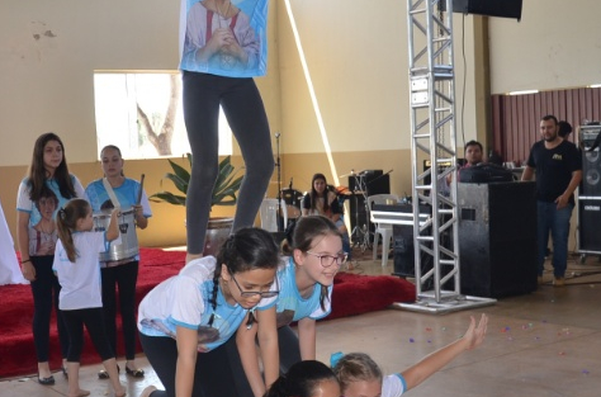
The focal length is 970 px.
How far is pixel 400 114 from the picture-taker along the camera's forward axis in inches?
497

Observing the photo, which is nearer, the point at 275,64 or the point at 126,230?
the point at 126,230

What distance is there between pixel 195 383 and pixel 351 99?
1045 cm

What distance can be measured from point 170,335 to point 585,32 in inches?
329

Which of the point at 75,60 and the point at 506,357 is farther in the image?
the point at 75,60

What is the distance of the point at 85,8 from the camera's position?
42.4ft

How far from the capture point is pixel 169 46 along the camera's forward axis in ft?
44.9

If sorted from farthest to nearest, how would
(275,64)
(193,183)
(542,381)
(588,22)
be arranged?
(275,64)
(588,22)
(542,381)
(193,183)

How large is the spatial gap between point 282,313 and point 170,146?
10955 millimetres

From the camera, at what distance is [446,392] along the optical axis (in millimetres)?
5083

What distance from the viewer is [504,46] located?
1141 centimetres

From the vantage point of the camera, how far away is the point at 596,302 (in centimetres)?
779

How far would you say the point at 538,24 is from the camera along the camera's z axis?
10945mm

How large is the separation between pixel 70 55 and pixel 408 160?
4.67 metres

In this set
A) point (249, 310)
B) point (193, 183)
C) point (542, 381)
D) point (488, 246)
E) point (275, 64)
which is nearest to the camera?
point (249, 310)

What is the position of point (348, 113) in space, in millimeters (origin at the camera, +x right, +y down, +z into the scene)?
(661, -1180, 13516)

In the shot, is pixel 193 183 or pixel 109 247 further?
pixel 109 247

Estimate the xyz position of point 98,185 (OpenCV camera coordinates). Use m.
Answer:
(-1.17, -0.07, 5.59)

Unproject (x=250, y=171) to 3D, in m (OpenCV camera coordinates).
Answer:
(-0.19, -0.10, 3.67)

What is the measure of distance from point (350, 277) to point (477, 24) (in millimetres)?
4569

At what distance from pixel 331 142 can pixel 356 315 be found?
6295 millimetres

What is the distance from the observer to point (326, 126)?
548 inches

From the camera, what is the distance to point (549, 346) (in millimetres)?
6124
